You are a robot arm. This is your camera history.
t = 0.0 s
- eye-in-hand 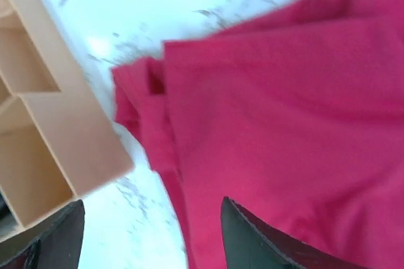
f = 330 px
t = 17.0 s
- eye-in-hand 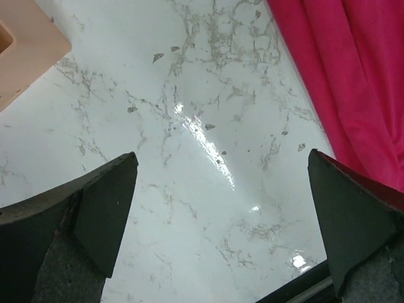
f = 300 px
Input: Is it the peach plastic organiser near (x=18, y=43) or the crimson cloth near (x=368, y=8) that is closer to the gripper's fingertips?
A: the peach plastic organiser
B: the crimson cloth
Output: A
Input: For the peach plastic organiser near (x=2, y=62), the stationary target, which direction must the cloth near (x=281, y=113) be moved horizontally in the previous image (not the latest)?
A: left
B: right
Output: A
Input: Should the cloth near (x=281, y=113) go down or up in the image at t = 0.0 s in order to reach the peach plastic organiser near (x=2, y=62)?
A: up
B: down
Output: A
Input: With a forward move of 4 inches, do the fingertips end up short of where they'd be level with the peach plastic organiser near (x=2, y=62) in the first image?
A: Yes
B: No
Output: A
